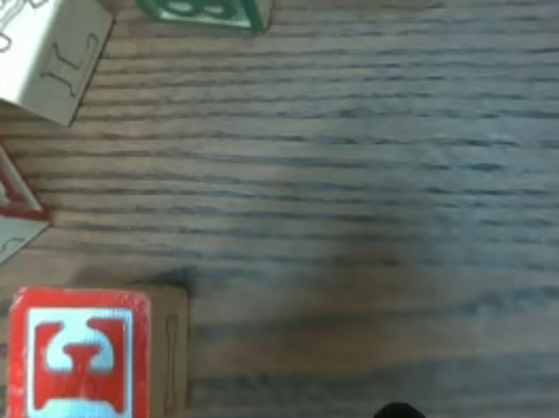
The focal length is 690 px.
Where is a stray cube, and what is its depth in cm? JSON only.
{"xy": [98, 374], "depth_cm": 13.3}
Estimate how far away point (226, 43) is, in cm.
16.7
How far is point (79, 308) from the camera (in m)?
0.136
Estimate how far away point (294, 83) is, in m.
0.162
